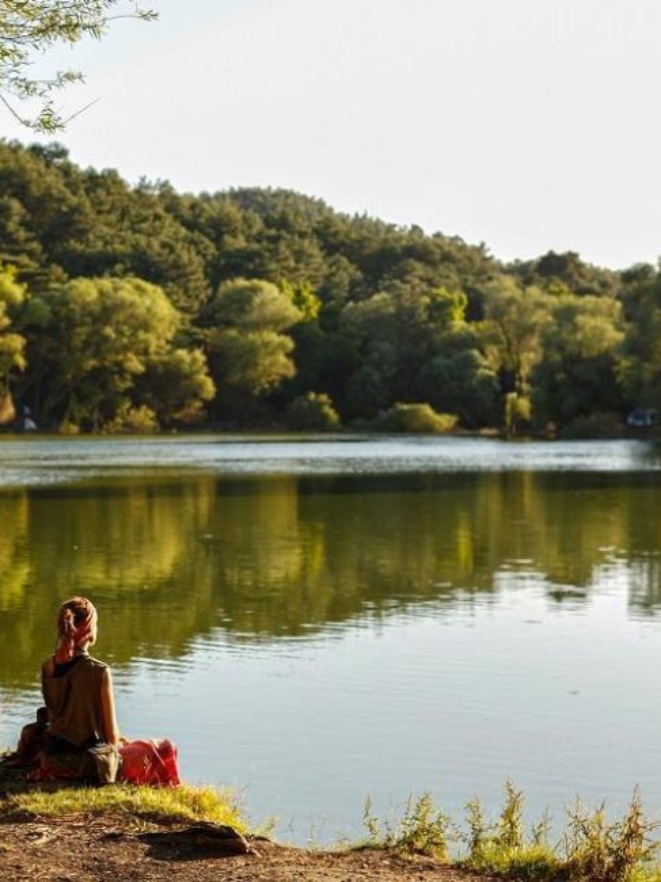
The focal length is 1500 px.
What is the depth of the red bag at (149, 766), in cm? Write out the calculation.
Endpoints: (120, 763), (179, 763)
Real size: about 30.3 cm
Apparent size = 179 - 120 = 59 px
Depth = focal length * real size / apparent size = 1500 * 30.3 / 59 = 770.3 cm
